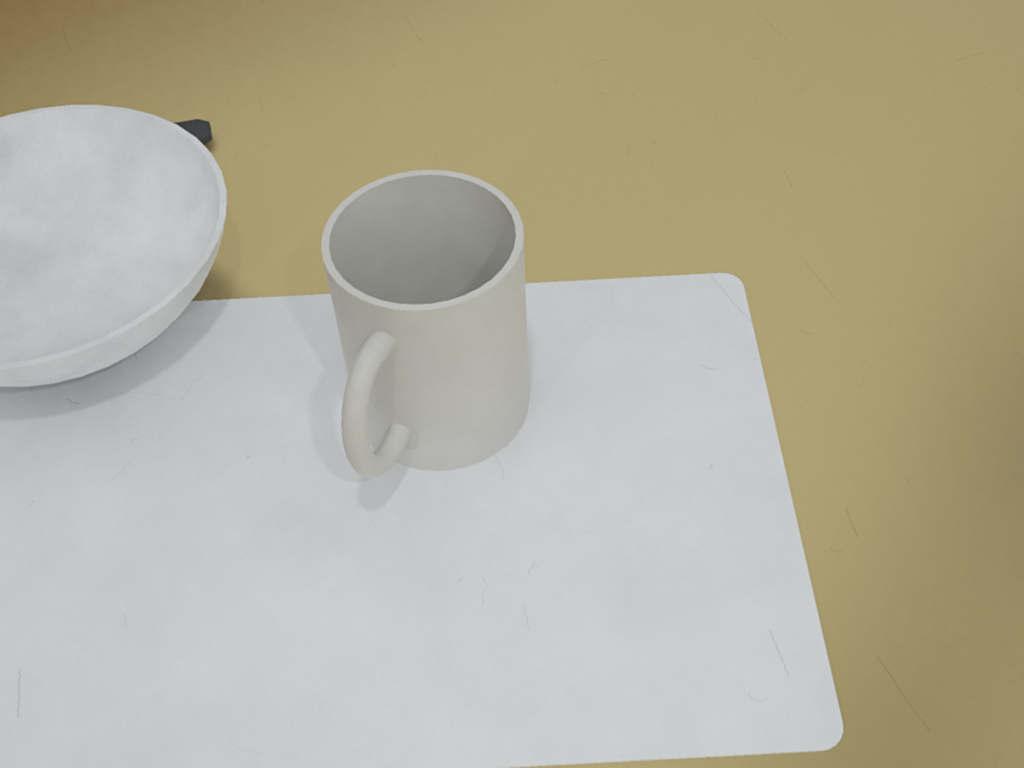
**Tell me the distance from the viewpoint to the mug. Reply in plain English.**
Relative to the camera, the mug sits at a depth of 47.3 cm.

**Longest side of the mug — how long? Reply in plain English.**
The physical length of the mug comes to roughly 12.8 cm.

**3.1 cm wide hole, the mug pass or not**
no

